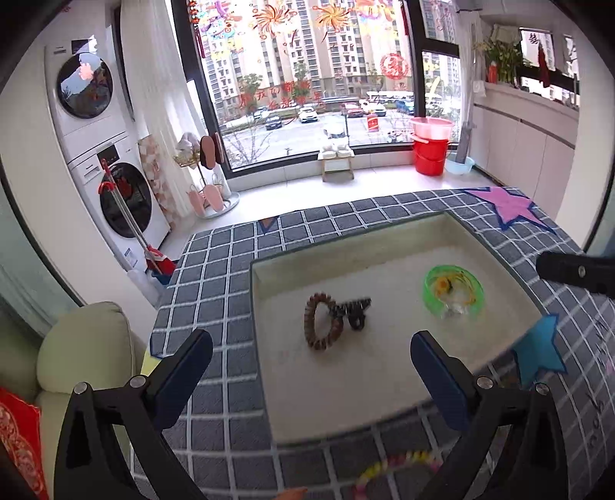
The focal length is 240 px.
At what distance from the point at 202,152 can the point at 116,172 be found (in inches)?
24.03

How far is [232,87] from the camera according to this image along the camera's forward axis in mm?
1412

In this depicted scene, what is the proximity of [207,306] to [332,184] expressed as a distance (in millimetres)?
1632

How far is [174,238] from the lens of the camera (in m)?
1.561

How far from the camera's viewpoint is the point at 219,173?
1720 mm

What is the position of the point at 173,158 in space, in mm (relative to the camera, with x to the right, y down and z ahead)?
(-1016, -779, 1434)

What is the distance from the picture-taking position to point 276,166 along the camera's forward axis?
1.855m

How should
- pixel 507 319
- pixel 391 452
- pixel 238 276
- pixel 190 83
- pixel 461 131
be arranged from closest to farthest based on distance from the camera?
pixel 391 452 < pixel 507 319 < pixel 238 276 < pixel 190 83 < pixel 461 131

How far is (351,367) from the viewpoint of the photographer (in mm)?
200

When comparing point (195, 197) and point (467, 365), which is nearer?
point (467, 365)

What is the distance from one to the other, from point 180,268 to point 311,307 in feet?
0.809

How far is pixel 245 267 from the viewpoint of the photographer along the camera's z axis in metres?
0.332

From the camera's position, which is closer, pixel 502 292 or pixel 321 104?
pixel 502 292

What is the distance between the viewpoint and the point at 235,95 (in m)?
1.466

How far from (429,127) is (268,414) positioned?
1.926 meters

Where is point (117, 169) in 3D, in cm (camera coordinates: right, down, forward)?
(-118.3, -57.6, 100.6)

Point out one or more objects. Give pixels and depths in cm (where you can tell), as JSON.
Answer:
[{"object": "tray", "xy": [384, 396], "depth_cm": 17.4}, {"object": "brown bracelet", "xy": [322, 325]}, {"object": "black clip", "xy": [356, 312], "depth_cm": 22.6}]

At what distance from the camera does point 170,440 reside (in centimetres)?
15.7
